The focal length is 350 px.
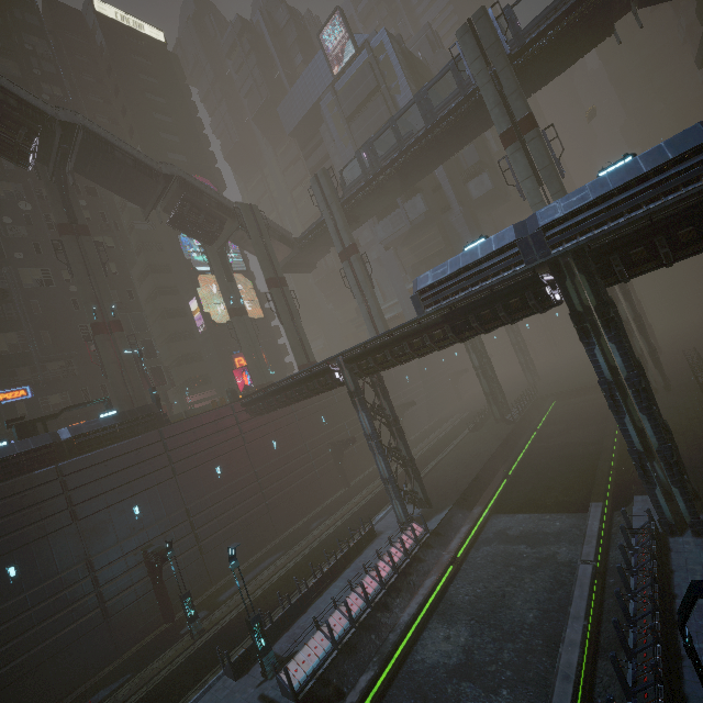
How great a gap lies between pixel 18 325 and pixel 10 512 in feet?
62.7

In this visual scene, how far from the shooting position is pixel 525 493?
23.7 metres

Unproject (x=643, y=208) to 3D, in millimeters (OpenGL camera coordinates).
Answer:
(9963, 4897, -12008)

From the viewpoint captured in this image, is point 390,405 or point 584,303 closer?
point 584,303

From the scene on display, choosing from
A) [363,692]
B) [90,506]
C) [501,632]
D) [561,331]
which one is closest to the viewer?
[363,692]

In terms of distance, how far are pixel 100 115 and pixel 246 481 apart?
50.0 meters

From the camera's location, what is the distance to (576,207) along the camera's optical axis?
43.4 ft

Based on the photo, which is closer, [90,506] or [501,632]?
[501,632]

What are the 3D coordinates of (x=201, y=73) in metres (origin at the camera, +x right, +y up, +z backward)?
(-33.25, 61.74, -77.94)

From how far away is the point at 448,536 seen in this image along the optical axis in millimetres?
21422

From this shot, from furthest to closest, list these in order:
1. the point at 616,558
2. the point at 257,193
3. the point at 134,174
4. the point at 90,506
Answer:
the point at 257,193
the point at 134,174
the point at 90,506
the point at 616,558

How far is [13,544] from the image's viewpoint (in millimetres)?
19094

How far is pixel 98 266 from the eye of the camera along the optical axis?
100 feet

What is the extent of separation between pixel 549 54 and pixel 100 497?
138 feet

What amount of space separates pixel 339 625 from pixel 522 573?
347 inches

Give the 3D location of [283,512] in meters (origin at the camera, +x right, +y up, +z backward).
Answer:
(-5.95, -14.17, -30.95)

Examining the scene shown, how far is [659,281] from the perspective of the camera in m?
56.3

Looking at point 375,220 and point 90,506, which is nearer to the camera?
point 90,506

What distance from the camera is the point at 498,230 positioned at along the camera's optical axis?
47.2 metres

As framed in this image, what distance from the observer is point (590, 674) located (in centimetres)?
1105

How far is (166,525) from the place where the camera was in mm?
24297

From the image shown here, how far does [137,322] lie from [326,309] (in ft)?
133

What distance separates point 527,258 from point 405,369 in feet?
122
